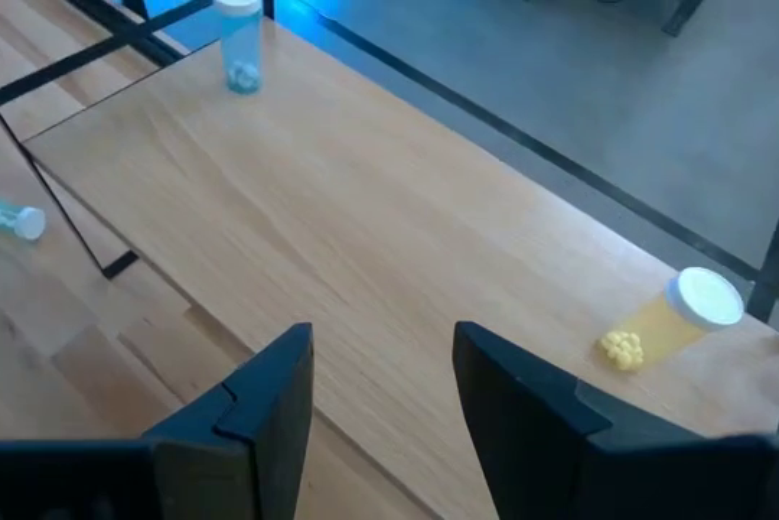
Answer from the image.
The blue bottle near <237, 29> left of the gripper?
A) Yes
B) No
A
The yellow medicine bottle near <698, 305> left of the gripper?
A) No
B) Yes
A
In the wrist cam, what up/down offset separates the end effector's pointing axis from the blue bottle near <237, 29>?
A) 0.09 m up
B) 0.09 m down
A
